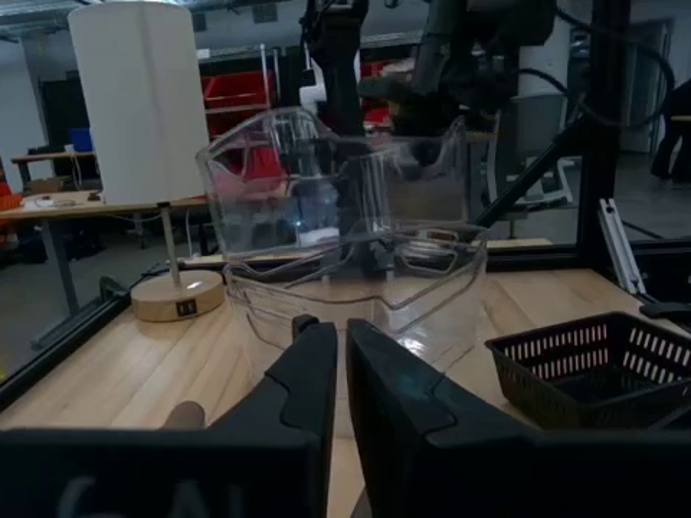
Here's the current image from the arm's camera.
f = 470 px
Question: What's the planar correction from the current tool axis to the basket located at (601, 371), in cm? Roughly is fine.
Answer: Right 28 cm, then down 20 cm.

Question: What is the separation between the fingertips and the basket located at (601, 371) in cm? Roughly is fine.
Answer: About 45 cm.

